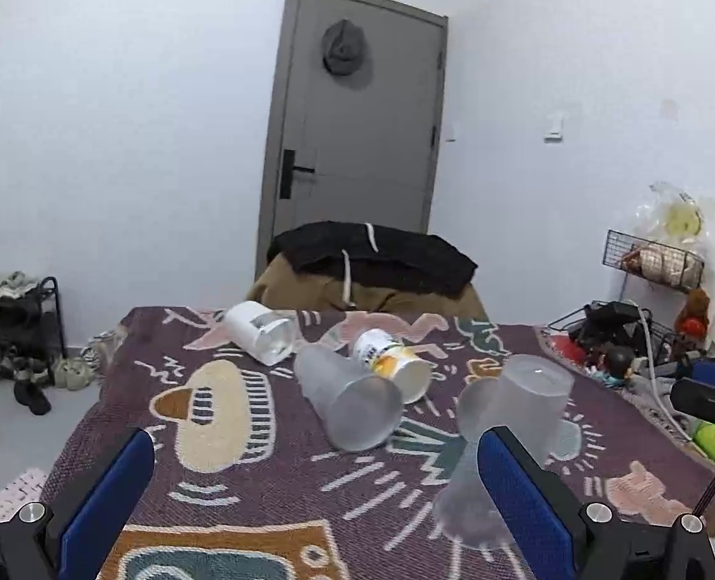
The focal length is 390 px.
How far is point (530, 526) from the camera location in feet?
0.241

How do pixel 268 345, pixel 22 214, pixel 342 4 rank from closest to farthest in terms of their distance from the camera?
1. pixel 268 345
2. pixel 22 214
3. pixel 342 4

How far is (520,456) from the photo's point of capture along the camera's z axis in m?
0.090

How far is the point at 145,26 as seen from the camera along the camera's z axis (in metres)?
1.315

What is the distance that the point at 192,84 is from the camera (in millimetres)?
1497

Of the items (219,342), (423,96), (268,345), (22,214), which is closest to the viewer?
(268,345)

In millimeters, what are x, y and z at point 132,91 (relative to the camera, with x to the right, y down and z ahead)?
(-1000, -946, 1403)

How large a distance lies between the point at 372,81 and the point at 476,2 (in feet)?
2.387

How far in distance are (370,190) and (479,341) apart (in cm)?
135.3

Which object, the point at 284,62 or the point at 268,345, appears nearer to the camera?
the point at 268,345

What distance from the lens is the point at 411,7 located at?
1.687m

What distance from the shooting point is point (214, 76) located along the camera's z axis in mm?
1522

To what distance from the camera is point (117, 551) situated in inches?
7.47

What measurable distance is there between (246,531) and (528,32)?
178.2 centimetres

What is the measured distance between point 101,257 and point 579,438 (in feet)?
6.358

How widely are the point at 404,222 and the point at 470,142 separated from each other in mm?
568

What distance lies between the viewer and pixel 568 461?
0.386m

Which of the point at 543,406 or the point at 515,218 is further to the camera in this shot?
the point at 515,218

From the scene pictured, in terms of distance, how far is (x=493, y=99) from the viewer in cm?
150.9

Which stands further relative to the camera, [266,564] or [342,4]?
[342,4]

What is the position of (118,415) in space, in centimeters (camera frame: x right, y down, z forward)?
(-23.8, 12.5, 32.2)

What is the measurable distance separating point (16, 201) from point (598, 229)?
244.0cm

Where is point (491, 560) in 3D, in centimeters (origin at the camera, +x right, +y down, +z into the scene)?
(11.8, 21.6, 24.7)
